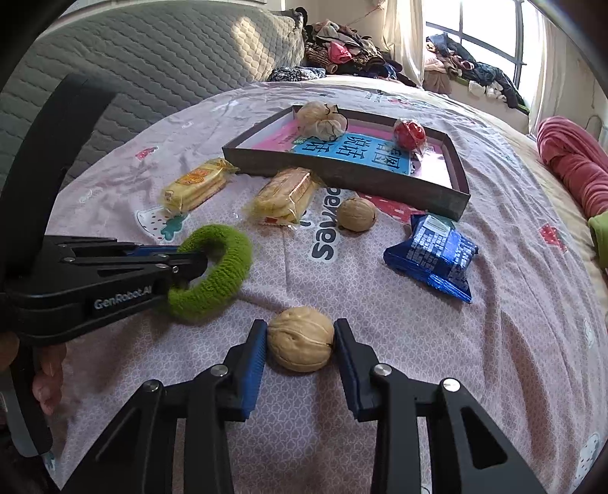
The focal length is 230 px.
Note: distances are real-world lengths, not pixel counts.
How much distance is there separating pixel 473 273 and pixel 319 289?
0.129 m

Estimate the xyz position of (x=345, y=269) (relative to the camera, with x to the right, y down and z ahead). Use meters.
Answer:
(0.030, 0.002, 0.161)

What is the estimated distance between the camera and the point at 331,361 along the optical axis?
4.52 inches

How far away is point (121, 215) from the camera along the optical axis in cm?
21.9

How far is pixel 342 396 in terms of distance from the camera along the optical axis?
0.103 metres

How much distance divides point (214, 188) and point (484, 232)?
29.8 cm

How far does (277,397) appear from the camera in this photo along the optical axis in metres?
0.103

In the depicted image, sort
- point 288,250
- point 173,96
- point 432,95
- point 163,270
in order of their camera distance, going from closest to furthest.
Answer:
point 163,270
point 288,250
point 173,96
point 432,95

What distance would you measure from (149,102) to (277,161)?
65.2 cm

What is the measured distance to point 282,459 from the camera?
0.081m

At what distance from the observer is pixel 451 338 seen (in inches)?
4.71

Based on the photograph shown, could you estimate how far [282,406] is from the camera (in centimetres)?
10.0

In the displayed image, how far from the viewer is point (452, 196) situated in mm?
194

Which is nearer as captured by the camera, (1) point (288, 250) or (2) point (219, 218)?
(1) point (288, 250)

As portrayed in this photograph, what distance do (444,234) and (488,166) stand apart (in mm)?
317

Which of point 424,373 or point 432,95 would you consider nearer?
point 424,373

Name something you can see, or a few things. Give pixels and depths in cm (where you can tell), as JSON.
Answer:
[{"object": "brown shallow box", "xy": [342, 173], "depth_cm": 23.1}, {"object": "walnut", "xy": [300, 338], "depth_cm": 10.4}, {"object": "grey headboard", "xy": [151, 57]}, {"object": "red wrapped ball", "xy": [409, 133], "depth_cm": 26.5}, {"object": "beige pouch", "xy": [322, 121], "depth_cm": 31.4}]

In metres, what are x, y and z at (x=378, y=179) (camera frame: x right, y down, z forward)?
(0.079, -0.089, 0.219)
